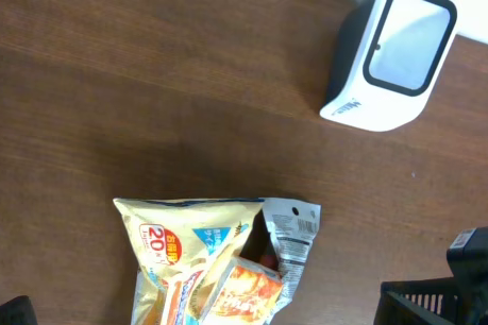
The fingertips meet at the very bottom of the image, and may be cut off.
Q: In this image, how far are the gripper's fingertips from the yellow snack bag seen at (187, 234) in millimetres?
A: 190 millimetres
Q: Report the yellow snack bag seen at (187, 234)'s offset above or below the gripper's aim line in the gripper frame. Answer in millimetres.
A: 84 millimetres down
